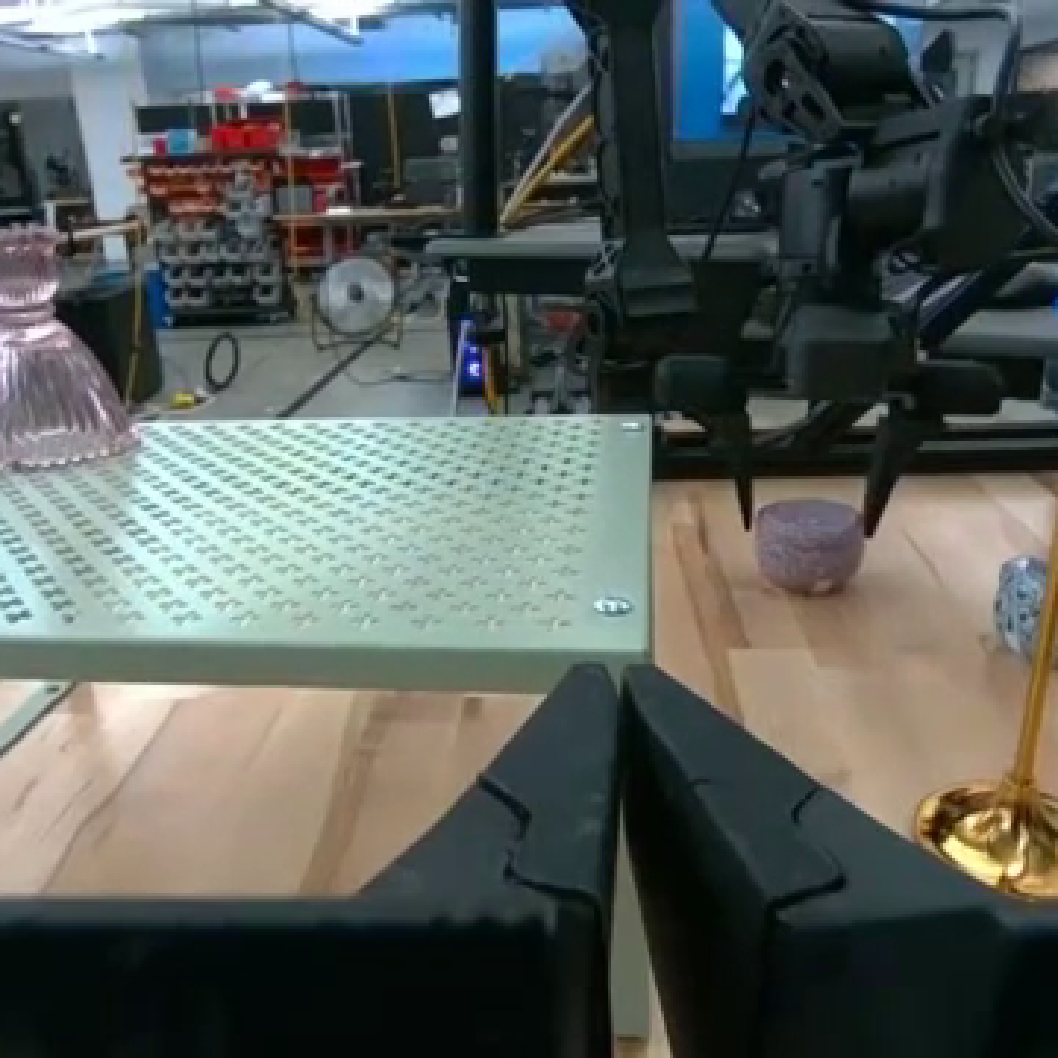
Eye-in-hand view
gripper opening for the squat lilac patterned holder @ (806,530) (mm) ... 60
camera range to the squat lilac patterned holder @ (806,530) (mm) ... 554
